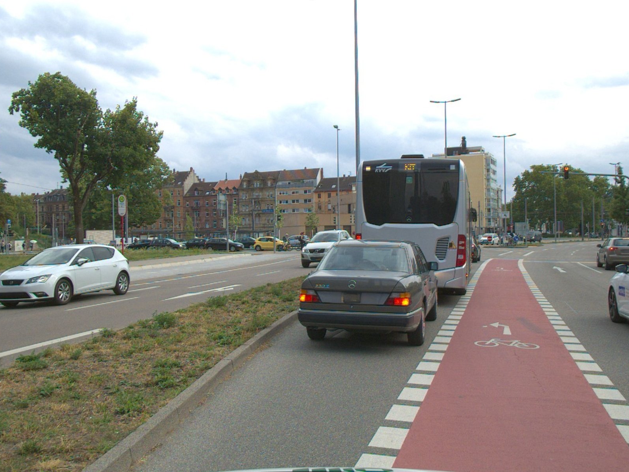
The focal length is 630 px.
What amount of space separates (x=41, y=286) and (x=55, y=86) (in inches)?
1039

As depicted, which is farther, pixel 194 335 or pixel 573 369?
pixel 194 335

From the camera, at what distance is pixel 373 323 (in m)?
8.25

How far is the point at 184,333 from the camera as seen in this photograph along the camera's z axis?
941cm

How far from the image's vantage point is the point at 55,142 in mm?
38006

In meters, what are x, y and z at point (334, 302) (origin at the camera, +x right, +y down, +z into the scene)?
(0.27, 0.83, 8.41)

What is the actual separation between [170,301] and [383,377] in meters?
9.51

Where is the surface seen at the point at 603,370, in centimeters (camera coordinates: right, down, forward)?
(335, 149, 740)

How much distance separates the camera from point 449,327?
35.4 ft

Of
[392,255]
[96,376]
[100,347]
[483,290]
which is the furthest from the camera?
[483,290]

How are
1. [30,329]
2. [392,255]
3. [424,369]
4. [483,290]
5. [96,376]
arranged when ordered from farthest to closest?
1. [483,290]
2. [30,329]
3. [392,255]
4. [424,369]
5. [96,376]

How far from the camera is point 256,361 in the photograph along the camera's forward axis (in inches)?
305

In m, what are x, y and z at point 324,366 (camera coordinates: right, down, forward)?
(0.11, 1.47, 7.51)

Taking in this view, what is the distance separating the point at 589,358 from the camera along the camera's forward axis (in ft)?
26.9

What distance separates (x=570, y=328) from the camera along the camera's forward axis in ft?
35.6

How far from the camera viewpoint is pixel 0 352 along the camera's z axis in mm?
8729

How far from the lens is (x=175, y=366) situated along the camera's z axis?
22.5 ft

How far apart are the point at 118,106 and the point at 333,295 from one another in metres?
36.5

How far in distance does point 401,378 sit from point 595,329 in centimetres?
544

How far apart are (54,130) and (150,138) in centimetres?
609

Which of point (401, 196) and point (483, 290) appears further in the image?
point (483, 290)

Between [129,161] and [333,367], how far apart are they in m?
35.7

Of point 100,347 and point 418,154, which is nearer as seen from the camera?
point 100,347
